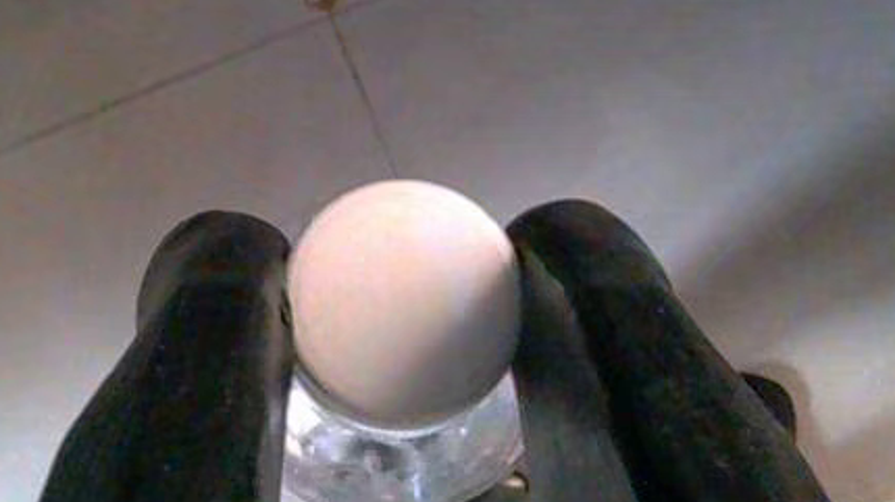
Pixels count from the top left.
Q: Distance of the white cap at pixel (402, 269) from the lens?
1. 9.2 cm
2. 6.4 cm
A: 1. 9.2 cm
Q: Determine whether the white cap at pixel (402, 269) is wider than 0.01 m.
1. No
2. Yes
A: 2. Yes
